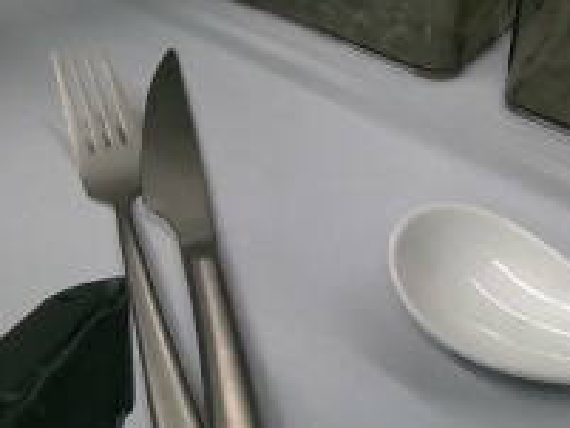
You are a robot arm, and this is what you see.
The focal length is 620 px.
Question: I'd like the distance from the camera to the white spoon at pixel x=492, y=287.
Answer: Approx. 5.8 inches.

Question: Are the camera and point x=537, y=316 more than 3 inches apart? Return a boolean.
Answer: True

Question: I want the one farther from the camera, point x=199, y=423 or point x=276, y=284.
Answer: Point x=276, y=284.

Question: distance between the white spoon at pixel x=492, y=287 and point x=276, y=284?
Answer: Approx. 2.3 inches.

